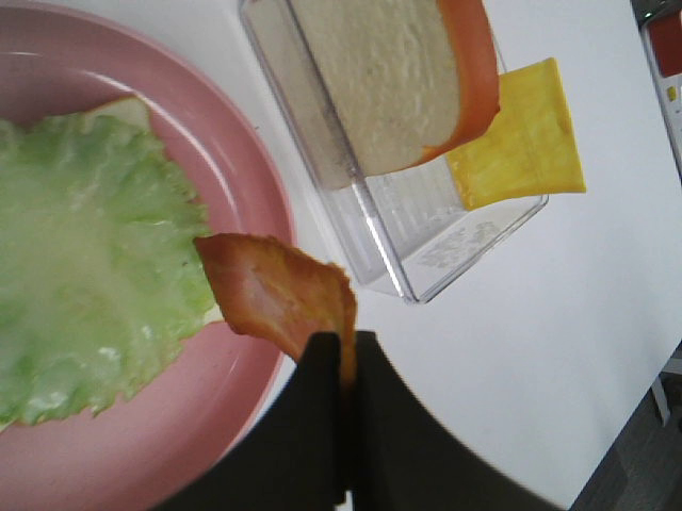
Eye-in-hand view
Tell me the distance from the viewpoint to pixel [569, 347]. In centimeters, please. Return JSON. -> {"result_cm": 42.8}
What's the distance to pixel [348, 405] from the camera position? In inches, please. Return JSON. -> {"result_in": 3.8}
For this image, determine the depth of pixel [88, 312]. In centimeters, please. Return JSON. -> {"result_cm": 20.4}
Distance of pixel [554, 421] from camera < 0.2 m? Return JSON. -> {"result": false}
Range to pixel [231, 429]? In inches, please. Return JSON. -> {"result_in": 9.3}
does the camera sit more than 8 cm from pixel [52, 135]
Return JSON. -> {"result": true}
